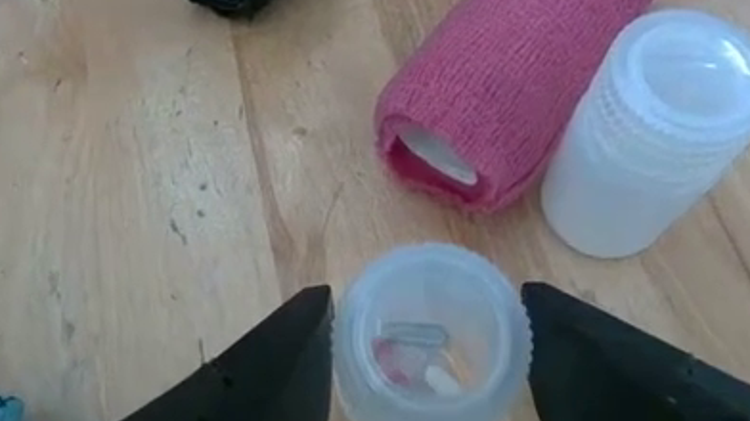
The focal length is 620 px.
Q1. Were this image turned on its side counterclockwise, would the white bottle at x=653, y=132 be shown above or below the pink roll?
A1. above

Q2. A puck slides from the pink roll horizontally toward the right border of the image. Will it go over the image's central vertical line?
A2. no

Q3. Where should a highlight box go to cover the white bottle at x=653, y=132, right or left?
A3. right

